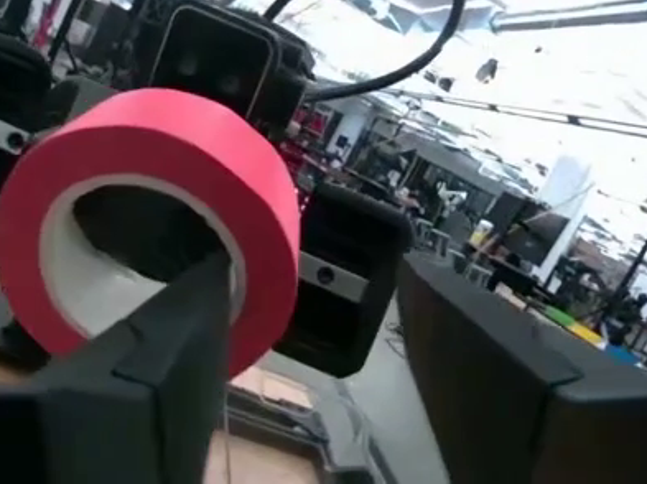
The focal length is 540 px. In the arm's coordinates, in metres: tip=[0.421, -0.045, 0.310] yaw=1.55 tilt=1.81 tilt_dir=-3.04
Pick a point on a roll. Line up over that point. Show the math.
Roll: pixel (269, 254)
Going straight down, the gripper lands at: (303, 310)
Gap right in the picture ≈ -0.012 m
Gap up in the picture ≈ -0.002 m
Picture right, in the arm's axes = (cos(yaw), sin(yaw)) = (cos(1.55), sin(1.55)) = (0.021, 1.000)
Picture up, in the arm's axes = (-sin(yaw), cos(yaw)) = (-1.000, 0.021)
Move = gap right × picture right + gap up × picture up = -0.012 × (0.021, 1.000) + (-0.002) × (-1.000, 0.021) = (0.002, -0.012) m
New position = tip + move = (0.421, -0.045) + (0.002, -0.012) = (0.423, -0.057) m
Distance to move = √(0.002² + (-0.012)²) = 0.012 m
Lined up already (within 0.02 m)? 0.012 < 0.02, so yes
